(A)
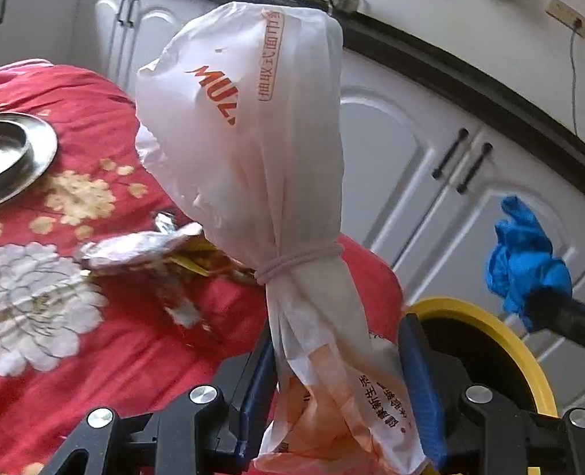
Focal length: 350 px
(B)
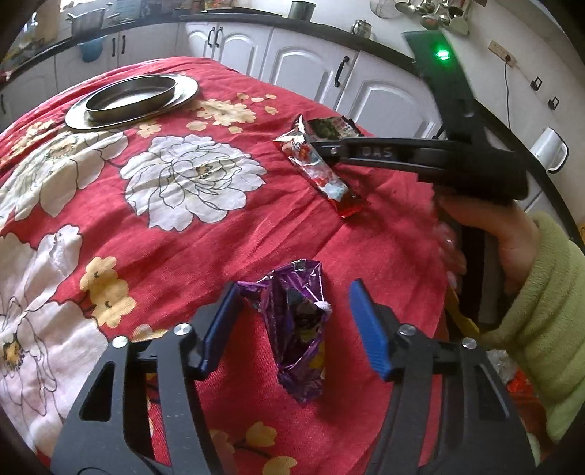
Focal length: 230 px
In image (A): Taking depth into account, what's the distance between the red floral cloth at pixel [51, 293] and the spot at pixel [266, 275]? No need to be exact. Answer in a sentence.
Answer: As the crow flies, the red floral cloth at pixel [51, 293] to the spot at pixel [266, 275] is 19 centimeters.
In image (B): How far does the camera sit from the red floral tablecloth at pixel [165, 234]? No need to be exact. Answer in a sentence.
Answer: From the lens, the red floral tablecloth at pixel [165, 234] is about 12 centimeters away.
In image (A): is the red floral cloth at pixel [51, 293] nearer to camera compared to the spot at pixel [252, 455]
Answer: No.
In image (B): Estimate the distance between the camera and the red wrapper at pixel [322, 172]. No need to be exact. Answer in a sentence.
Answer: The camera sees the red wrapper at pixel [322, 172] at a depth of 18 centimeters.
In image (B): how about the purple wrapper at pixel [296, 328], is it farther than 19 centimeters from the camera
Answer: No.
